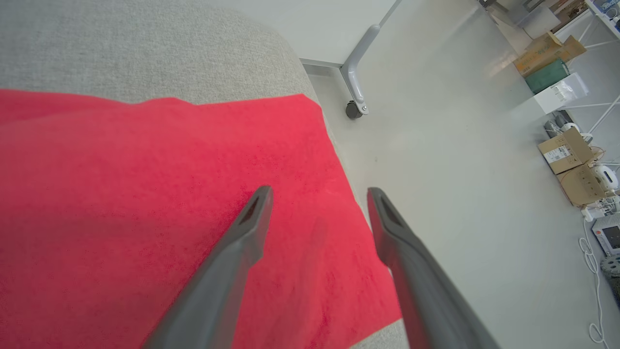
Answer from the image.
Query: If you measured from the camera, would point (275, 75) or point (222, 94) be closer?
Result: Point (222, 94).
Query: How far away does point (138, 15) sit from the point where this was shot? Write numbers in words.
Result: Twenty-one centimetres.
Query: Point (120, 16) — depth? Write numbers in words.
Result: Twenty centimetres.
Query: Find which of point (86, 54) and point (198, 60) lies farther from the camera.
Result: Point (198, 60).
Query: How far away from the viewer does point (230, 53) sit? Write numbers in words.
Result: Twenty-four centimetres.
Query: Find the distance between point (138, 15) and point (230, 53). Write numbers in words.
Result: Eight centimetres.
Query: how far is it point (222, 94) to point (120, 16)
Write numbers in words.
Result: Eleven centimetres.
